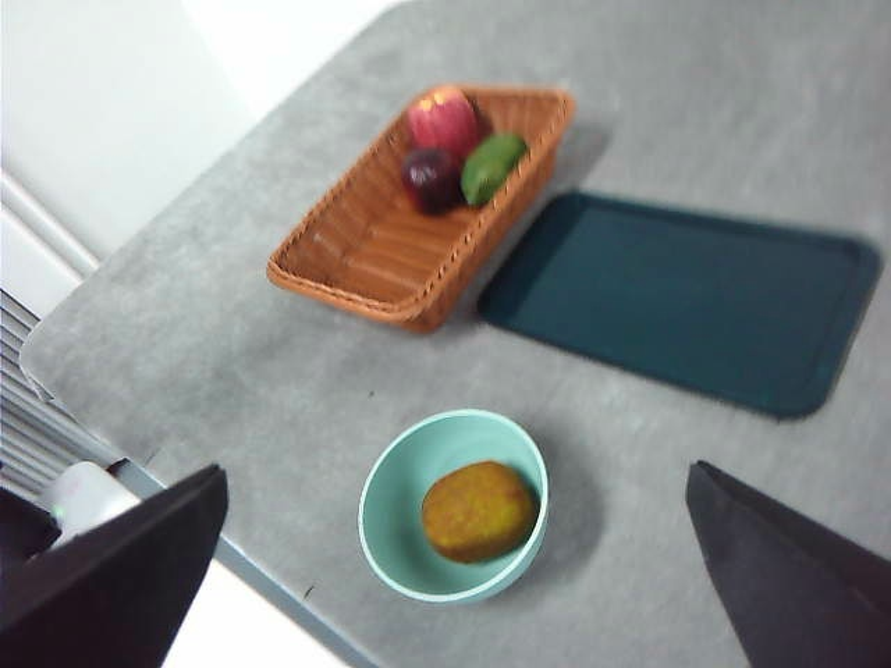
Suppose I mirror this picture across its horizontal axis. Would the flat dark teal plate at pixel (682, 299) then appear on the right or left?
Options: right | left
right
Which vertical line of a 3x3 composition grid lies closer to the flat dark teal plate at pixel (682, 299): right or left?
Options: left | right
right
